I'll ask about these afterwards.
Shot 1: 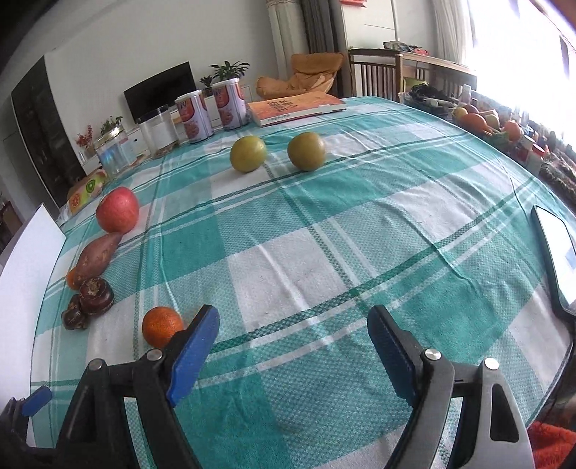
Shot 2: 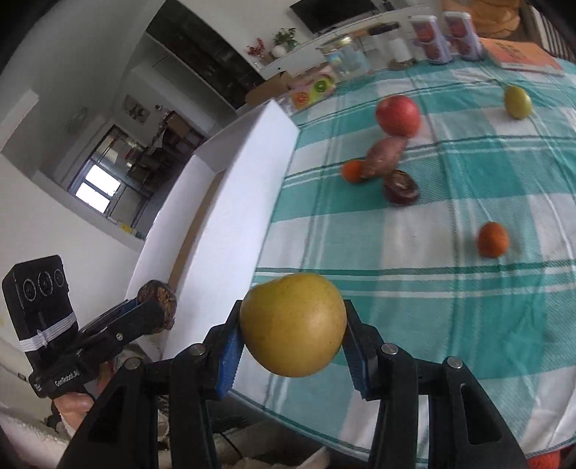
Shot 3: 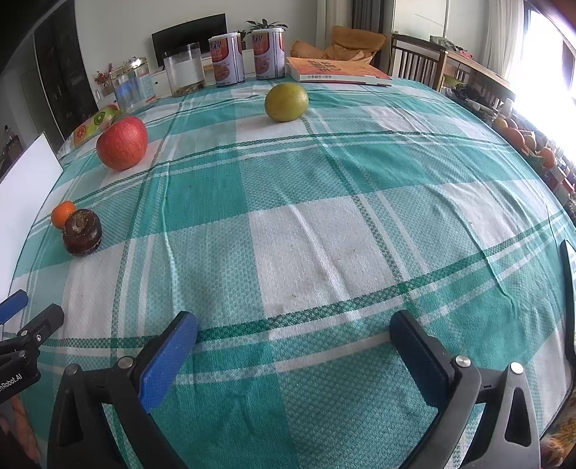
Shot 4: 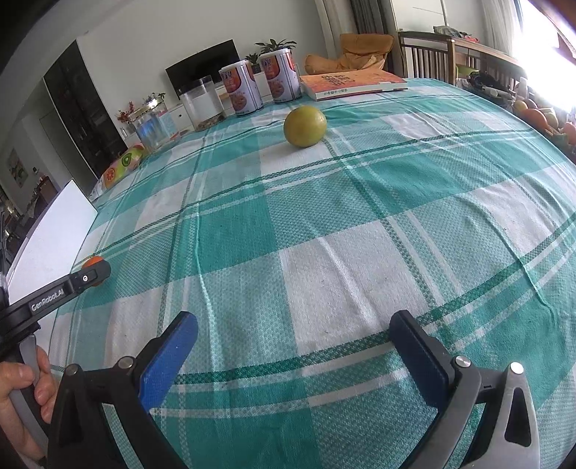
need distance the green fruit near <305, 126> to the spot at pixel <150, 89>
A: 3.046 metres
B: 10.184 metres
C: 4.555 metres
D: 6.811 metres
A
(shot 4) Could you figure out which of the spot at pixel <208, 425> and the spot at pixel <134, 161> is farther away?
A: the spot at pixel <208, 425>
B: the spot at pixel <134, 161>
B
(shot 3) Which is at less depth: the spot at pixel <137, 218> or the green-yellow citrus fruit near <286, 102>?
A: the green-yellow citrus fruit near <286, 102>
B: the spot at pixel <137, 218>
B
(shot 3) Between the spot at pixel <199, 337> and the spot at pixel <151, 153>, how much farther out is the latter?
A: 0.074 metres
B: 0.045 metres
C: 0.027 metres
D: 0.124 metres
D
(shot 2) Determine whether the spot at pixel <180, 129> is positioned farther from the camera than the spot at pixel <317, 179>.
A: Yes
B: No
A
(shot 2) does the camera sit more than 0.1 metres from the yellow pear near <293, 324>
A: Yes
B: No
B
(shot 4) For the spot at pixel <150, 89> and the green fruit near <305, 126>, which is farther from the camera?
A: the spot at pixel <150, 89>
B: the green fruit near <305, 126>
A
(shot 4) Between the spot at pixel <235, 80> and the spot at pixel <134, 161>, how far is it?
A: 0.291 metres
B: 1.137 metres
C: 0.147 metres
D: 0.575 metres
A
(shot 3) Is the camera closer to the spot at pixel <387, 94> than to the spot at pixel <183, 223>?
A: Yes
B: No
B
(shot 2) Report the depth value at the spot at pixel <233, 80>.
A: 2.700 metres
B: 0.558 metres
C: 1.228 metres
A
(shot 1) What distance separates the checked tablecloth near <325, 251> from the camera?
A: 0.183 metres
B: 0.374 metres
A
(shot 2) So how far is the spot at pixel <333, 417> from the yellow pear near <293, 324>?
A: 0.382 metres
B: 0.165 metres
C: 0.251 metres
B
